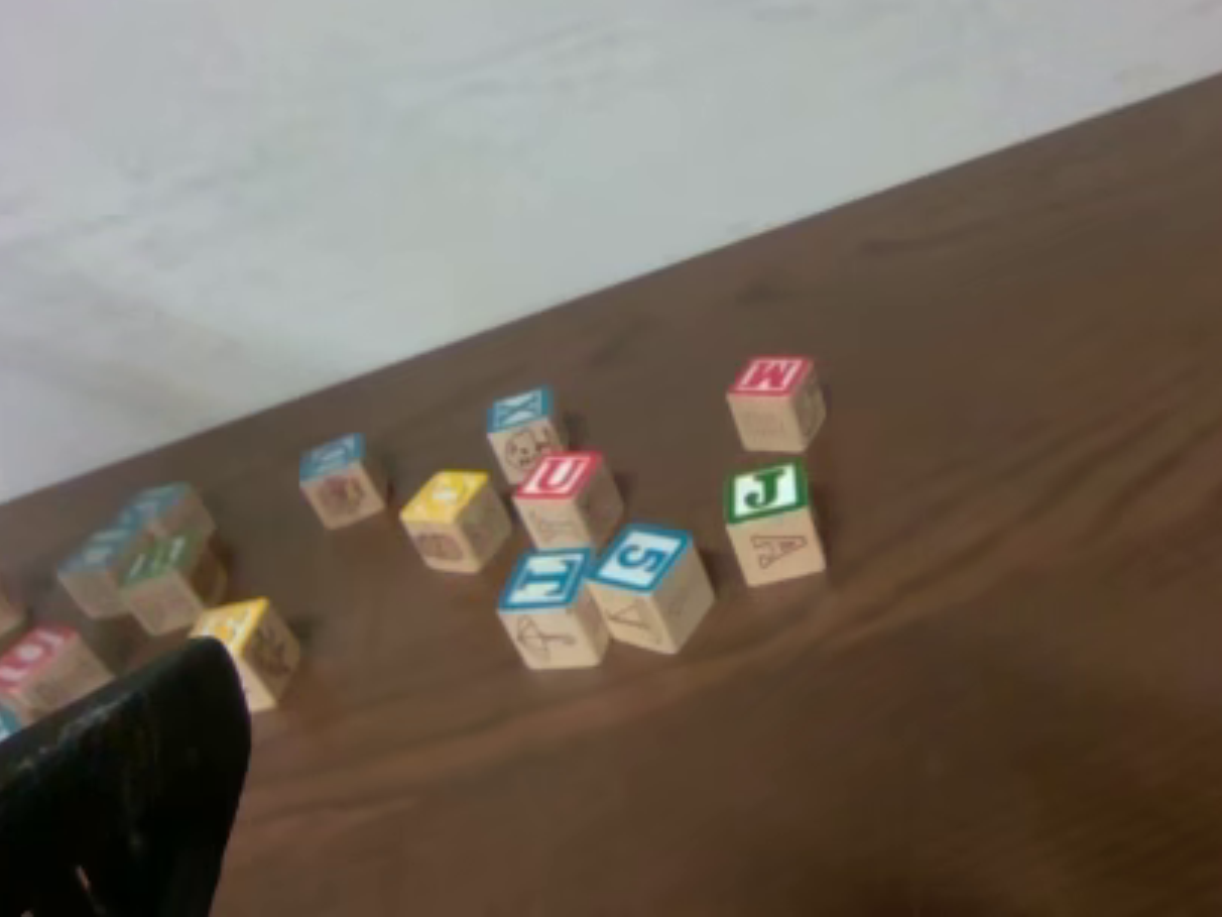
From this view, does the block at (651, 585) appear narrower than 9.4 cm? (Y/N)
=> Y
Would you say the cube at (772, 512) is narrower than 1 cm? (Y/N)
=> N
